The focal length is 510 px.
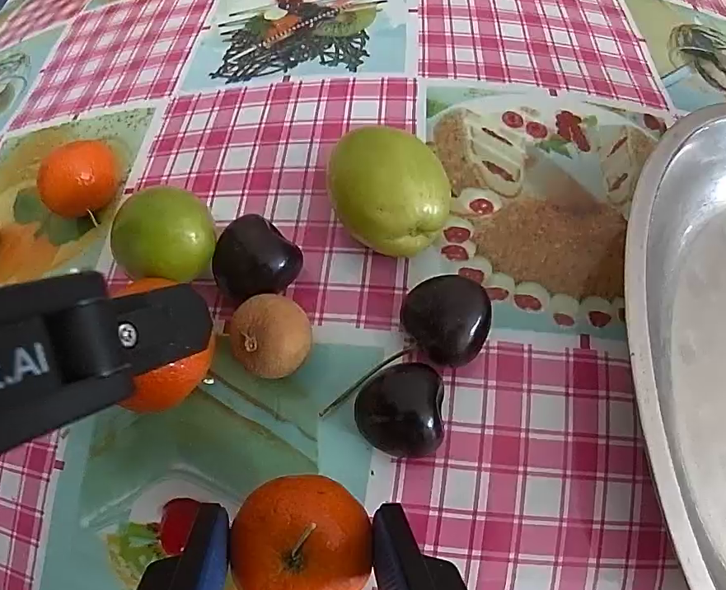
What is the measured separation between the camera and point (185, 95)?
0.231 meters

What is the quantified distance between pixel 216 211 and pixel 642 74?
217 millimetres

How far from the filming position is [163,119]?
22.6 centimetres

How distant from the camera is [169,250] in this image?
0.143 meters

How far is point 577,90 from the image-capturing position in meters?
0.206

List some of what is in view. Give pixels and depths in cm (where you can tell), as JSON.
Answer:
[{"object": "orange", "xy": [166, 379]}, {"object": "stem", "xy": [294, 554], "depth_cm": 10.0}]

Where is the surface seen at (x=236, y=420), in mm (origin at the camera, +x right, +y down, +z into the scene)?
(-40, 40, 155)

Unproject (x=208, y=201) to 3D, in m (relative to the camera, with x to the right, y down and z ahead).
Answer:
(-0.061, -0.040, 0.197)

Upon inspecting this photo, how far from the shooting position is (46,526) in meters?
0.142

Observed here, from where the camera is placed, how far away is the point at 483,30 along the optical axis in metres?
0.230

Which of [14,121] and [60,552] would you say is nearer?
[60,552]

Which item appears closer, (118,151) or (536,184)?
(536,184)

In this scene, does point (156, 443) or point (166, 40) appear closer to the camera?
point (156, 443)

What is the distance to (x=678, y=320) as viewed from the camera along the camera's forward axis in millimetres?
154

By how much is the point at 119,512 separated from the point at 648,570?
0.175m

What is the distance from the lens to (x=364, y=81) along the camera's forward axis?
0.713ft

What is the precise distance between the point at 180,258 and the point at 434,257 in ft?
0.277

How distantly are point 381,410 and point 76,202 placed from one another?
15.2cm
